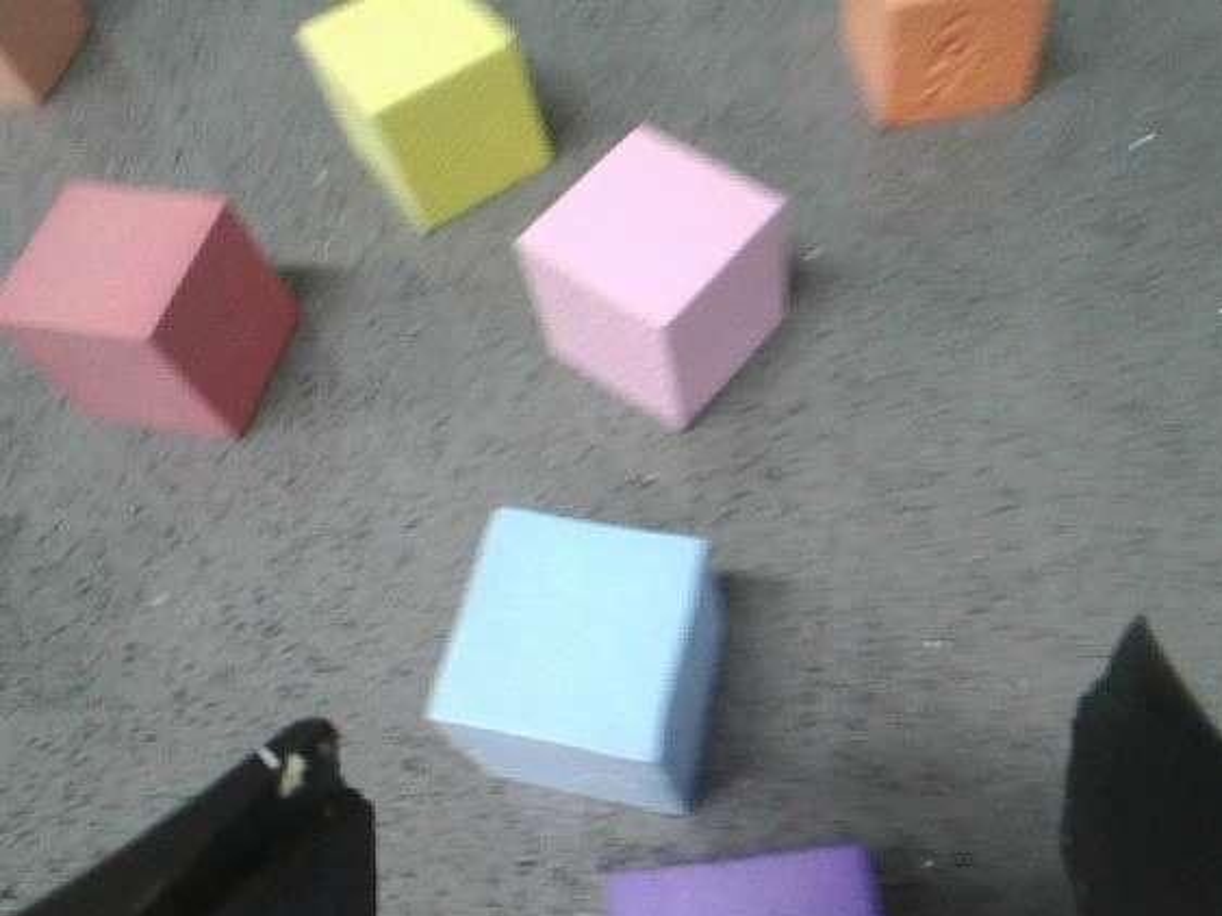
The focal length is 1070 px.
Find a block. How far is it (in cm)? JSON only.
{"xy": [654, 270], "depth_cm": 32.5}
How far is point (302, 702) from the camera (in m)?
0.331
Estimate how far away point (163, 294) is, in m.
0.338
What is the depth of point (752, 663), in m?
0.323
